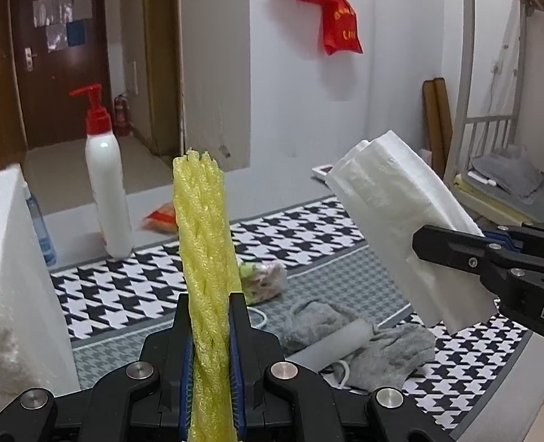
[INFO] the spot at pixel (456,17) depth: 181.0 cm
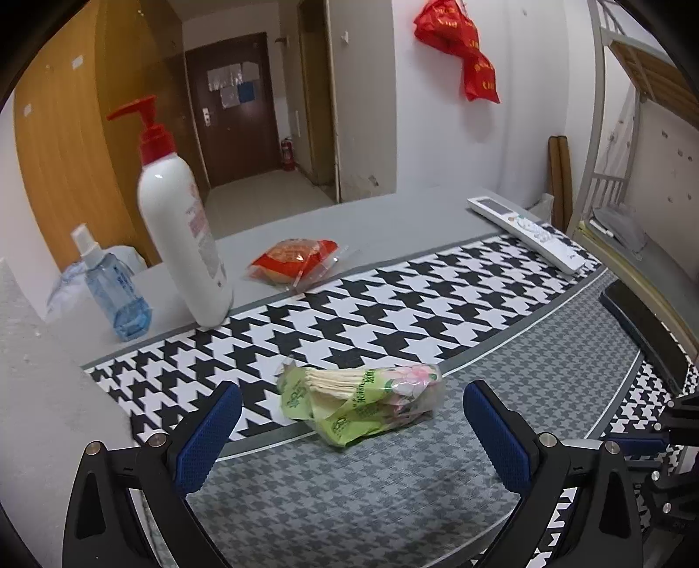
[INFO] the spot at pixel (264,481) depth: 12.6 cm
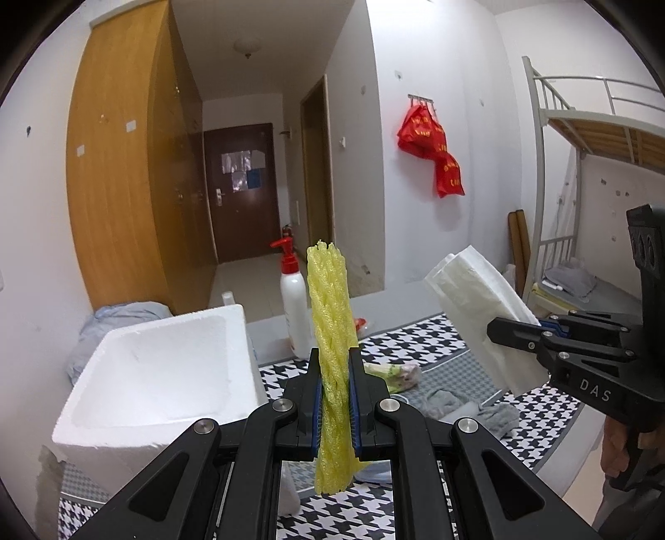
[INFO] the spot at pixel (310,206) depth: 274.3 cm
